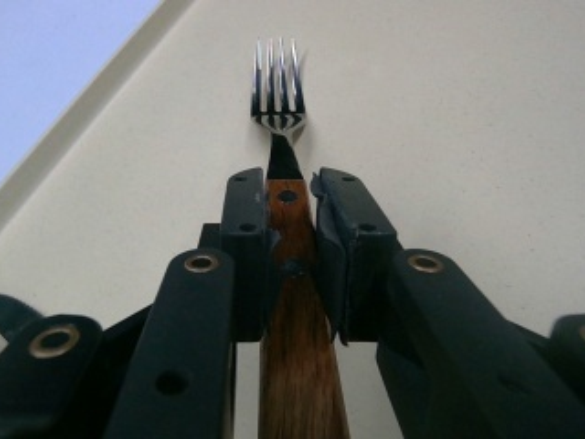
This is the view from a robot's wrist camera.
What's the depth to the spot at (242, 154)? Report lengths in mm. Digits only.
171
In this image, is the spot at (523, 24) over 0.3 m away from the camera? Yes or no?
No.
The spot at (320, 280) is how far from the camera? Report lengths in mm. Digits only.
95
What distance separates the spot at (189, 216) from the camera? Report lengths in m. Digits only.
0.160
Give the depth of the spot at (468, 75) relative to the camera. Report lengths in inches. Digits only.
6.6
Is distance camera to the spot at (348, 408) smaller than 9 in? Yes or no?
Yes.
